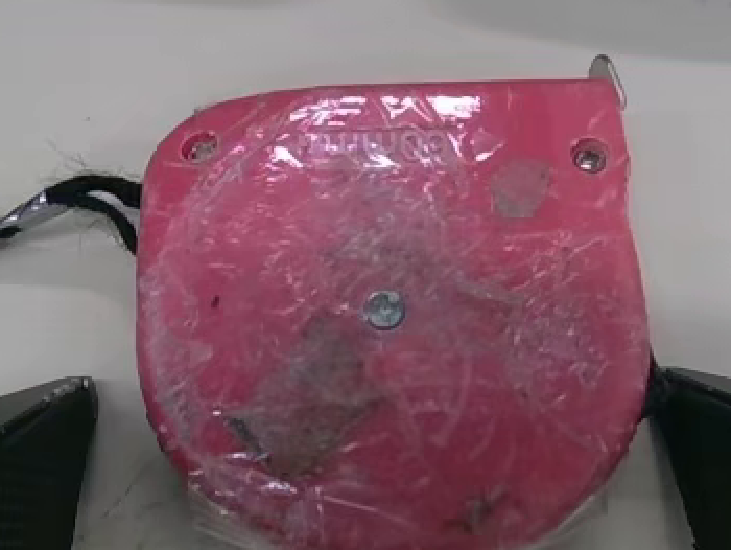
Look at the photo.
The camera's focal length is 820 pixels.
Need to know how much deeper point (600, 38) is than point (166, 224).
approximately 36mm
Tell me the distance from the viewpoint to point (470, 429).
approximately 84mm
What's the z-distance of point (418, 406) from the camera?
approximately 81mm
